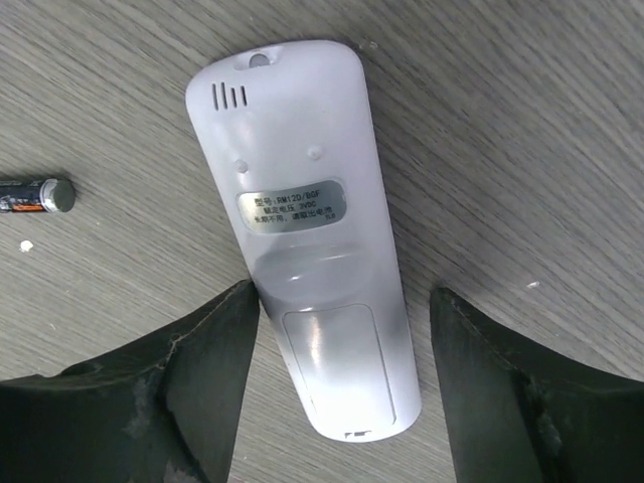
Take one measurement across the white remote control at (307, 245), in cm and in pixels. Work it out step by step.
True size ~ 4.4 cm
Edges: (244, 257), (392, 230)
Size in pixels = sqrt((392 - 244)**2 + (257 - 230)**2) = 150 px
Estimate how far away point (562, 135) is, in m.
0.120
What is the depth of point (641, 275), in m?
0.143
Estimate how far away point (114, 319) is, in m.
0.165
